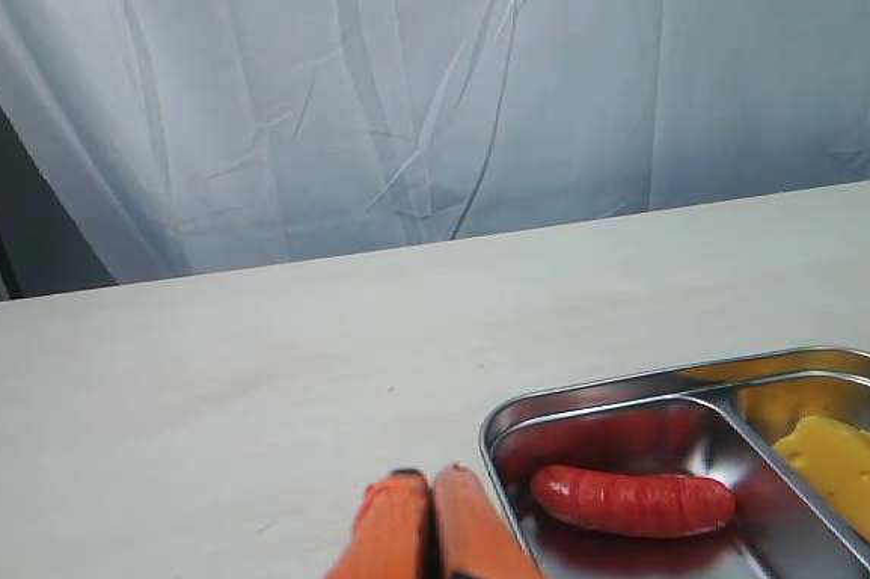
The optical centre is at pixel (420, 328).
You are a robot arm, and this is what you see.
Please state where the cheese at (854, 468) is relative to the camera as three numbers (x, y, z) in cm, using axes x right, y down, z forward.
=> (19.4, 6.3, 33.7)
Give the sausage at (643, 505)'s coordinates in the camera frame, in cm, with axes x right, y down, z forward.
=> (10.4, 8.3, 34.8)
